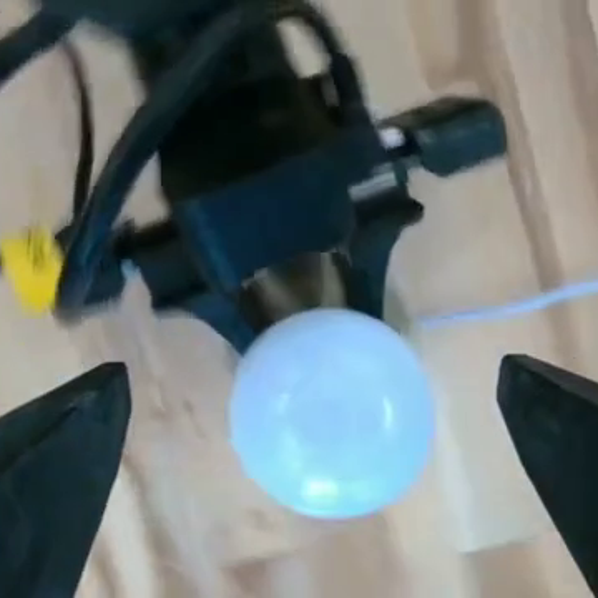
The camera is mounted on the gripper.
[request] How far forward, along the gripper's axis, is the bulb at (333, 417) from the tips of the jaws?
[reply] ~1.8 in
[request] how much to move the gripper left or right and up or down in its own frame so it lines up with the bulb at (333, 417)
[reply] right by 0.4 in and down by 1.4 in
